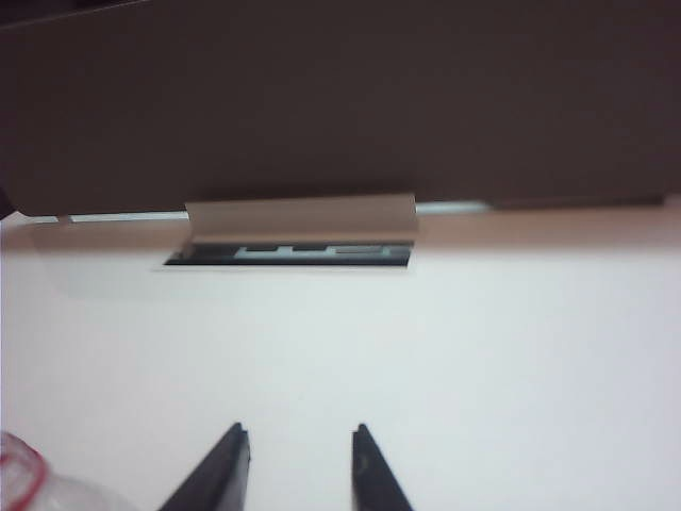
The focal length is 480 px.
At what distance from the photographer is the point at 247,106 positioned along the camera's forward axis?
659mm

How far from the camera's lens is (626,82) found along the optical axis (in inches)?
21.05

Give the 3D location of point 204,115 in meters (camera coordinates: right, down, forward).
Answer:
(-0.199, -0.195, 0.683)

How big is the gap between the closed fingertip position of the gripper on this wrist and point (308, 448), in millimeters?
346

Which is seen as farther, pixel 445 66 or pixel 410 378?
pixel 445 66

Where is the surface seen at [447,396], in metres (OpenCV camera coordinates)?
(0.090, 0.127, 0.433)

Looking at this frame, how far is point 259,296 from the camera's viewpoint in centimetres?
62.7

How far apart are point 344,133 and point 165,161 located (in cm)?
29.5

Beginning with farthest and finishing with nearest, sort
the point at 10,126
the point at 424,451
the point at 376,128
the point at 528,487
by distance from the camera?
the point at 10,126
the point at 376,128
the point at 424,451
the point at 528,487

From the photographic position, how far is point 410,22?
1.795 feet

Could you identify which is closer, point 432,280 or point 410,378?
point 410,378

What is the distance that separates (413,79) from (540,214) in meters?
0.254

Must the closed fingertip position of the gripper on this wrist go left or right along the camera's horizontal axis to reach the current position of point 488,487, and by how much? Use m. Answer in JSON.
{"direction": "right", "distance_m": 0.113}

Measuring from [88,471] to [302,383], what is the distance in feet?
0.678

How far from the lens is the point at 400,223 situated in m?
0.688

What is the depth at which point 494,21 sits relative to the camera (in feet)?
1.728

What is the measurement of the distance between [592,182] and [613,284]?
0.520 feet

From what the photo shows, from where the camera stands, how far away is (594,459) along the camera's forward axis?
358mm

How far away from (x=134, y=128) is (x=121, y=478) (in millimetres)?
500

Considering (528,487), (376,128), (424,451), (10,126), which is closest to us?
(528,487)

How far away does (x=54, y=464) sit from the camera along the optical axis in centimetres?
45.7

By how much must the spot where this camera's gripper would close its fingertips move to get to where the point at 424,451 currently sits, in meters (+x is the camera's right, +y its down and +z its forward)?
(0.071, 0.122, 0.295)

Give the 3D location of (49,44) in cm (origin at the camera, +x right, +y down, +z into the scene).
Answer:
(-41.2, -29.1, 67.2)

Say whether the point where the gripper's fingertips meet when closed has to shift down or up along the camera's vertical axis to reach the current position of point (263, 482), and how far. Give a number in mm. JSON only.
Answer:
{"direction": "down", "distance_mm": 149}

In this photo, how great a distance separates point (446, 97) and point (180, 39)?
0.346 metres

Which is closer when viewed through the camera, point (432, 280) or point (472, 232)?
point (432, 280)

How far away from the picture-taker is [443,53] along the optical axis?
559 millimetres
